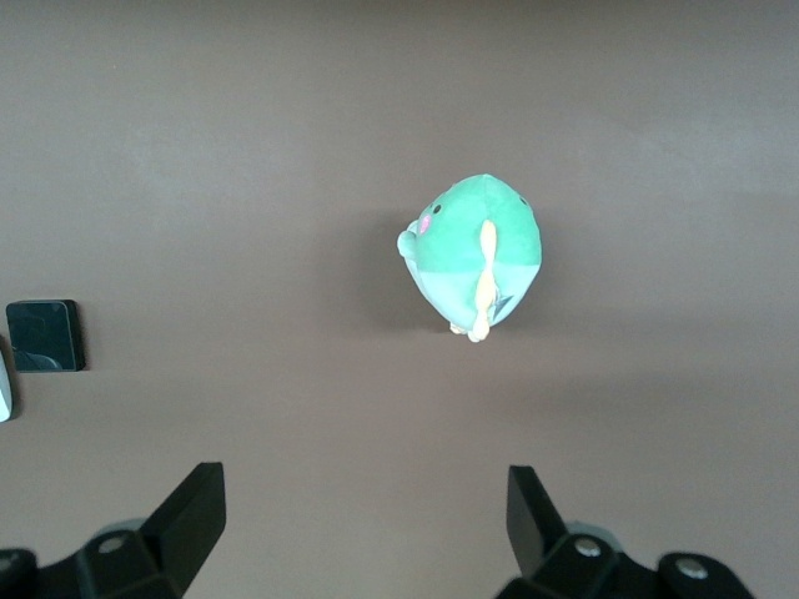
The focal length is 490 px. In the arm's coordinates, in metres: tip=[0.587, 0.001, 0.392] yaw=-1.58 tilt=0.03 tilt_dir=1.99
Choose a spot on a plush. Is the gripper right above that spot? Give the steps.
Plush: pixel (470, 250)
Spot straight below the gripper: (398, 310)
Offset right in the picture ≈ 0.059 m
Offset up in the picture ≈ 0.071 m
Picture right, in the arm's axes = (cos(yaw), sin(yaw)) = (cos(-1.58), sin(-1.58)) = (-0.009, -1.000)
Picture up, in the arm's axes = (-sin(yaw), cos(yaw)) = (1.000, -0.009)
Move = offset right · picture right + offset up · picture up = 0.059 · (-0.009, -1.000) + 0.071 · (1.000, -0.009) = (0.070, -0.060) m
Goal = tip + move = (0.587, 0.001) + (0.070, -0.060) = (0.657, -0.059) m
Distance to move = √(0.070² + (-0.060)²) = 0.092 m
Lined up (within 0.02 m)? 0.092 ≥ 0.02, so no
